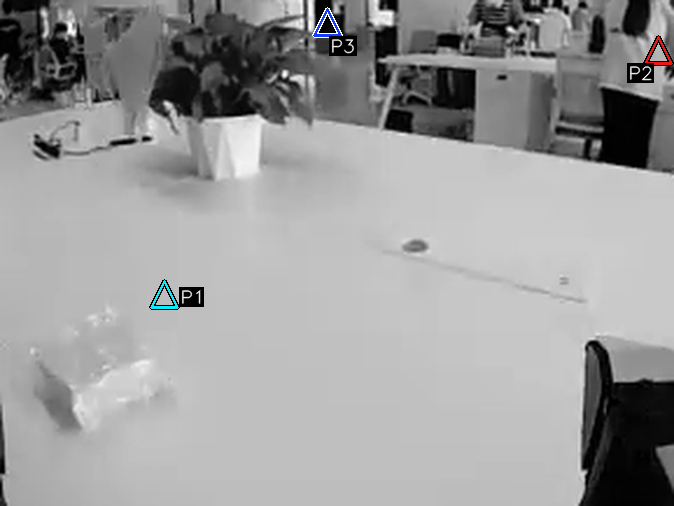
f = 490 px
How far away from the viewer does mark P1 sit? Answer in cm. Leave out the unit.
56

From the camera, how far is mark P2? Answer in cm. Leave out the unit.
203

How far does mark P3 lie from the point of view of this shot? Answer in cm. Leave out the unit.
584

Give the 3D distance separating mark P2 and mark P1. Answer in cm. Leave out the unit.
262

